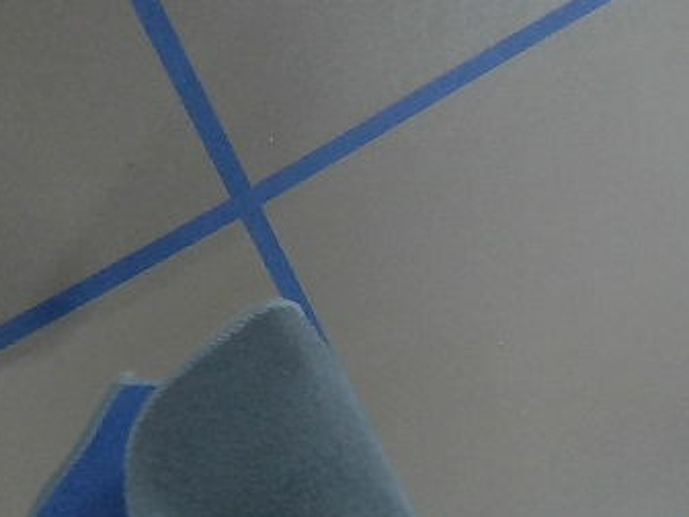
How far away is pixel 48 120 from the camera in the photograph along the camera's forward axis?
0.377 meters

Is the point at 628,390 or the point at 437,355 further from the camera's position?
the point at 628,390

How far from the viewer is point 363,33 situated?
0.417 metres

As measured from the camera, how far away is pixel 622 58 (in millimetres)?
477

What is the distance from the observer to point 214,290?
43.2 centimetres

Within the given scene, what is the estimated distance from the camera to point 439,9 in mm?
427

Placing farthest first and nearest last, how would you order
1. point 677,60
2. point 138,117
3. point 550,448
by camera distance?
point 550,448 → point 677,60 → point 138,117

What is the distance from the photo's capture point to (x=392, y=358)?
48.8 centimetres

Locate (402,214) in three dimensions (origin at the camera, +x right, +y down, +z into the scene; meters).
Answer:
(0.028, -0.021, 0.458)

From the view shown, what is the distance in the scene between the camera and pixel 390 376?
49.2cm

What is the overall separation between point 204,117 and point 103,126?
0.132 feet

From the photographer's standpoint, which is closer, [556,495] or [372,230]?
[372,230]

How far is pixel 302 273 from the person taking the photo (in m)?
0.448

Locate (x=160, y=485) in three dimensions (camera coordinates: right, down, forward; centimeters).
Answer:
(-4.1, 5.1, 21.8)

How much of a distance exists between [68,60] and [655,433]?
0.422 metres

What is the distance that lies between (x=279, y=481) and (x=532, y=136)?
0.961 feet

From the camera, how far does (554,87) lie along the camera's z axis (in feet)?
1.533

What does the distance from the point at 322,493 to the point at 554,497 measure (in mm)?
392

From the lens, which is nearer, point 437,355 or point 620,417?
point 437,355

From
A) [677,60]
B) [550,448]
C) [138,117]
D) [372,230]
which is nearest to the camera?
[138,117]

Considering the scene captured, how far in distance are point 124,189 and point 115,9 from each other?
71mm

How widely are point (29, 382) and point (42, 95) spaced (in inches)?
4.82

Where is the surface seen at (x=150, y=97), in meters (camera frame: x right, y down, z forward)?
(-0.077, -0.064, 0.390)
